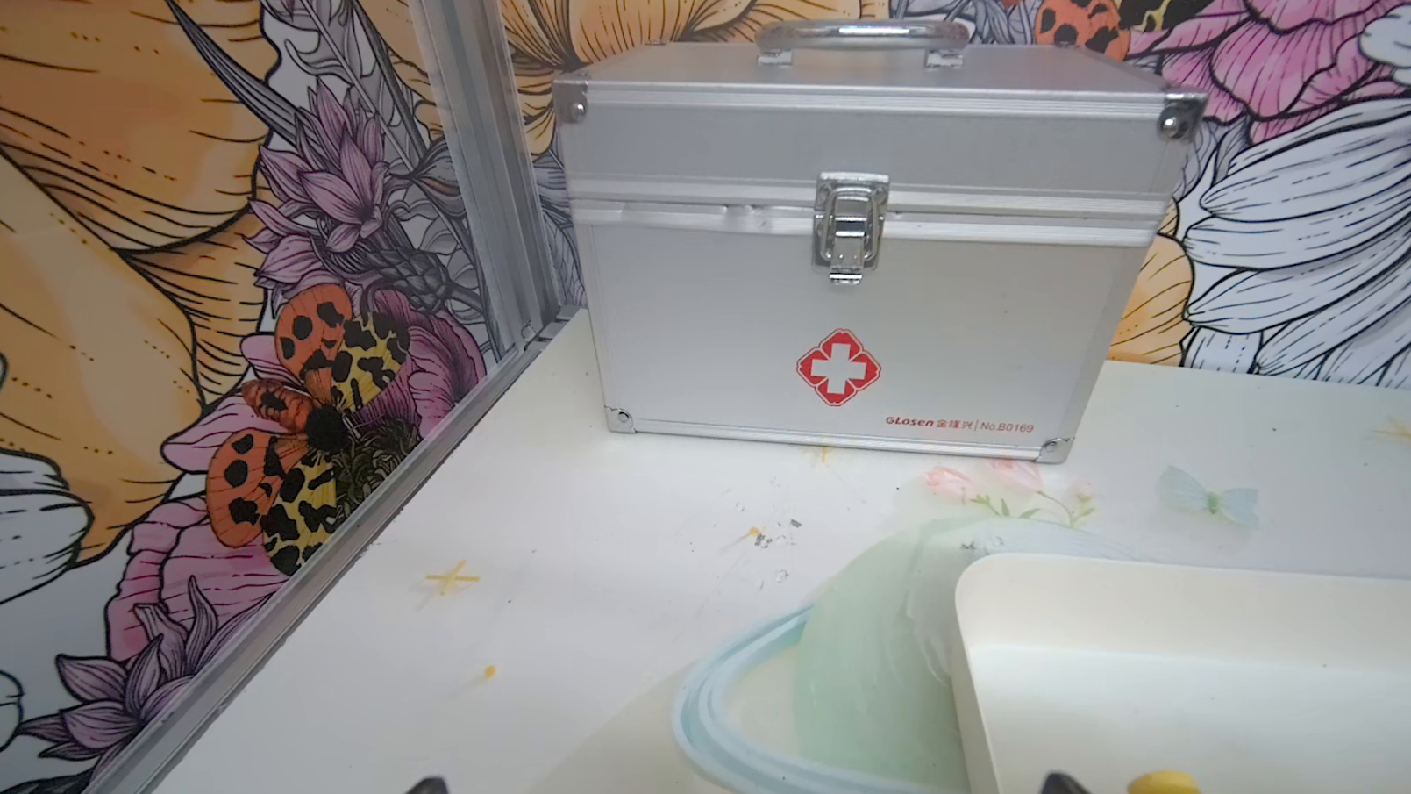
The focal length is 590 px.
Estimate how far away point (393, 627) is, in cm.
24.1
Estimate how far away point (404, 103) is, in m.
0.36
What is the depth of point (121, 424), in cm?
23.9
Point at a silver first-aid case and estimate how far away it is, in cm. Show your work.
Location: (871, 208)
Edge pixels: (573, 211), (1145, 252)
Size in pixels = sqrt((1145 - 573)^2 + (252 - 211)^2) = 573 px
Actual size ≈ 24.4 cm
Depth = focal length * actual size / size in pixels = 590 * 24.4 / 573 = 25.1 cm
